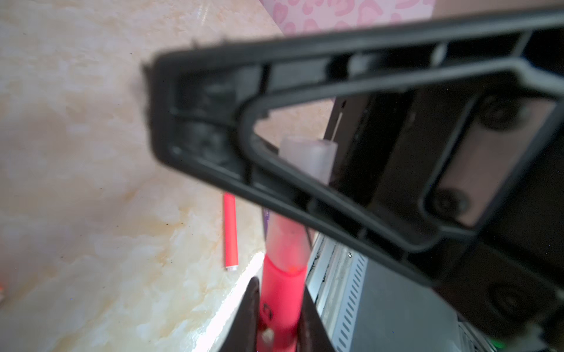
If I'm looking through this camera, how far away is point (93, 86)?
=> ~23.8 cm
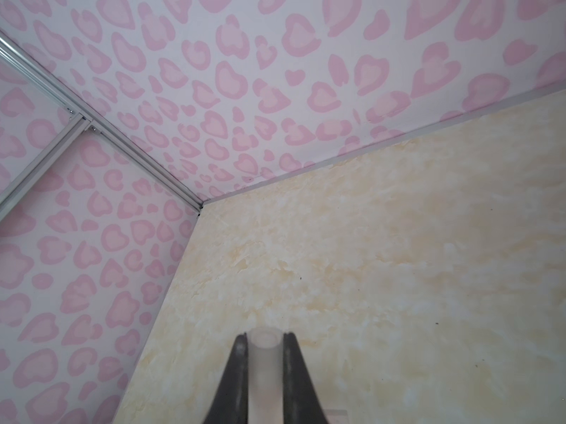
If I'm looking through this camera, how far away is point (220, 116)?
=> ~55.1 cm
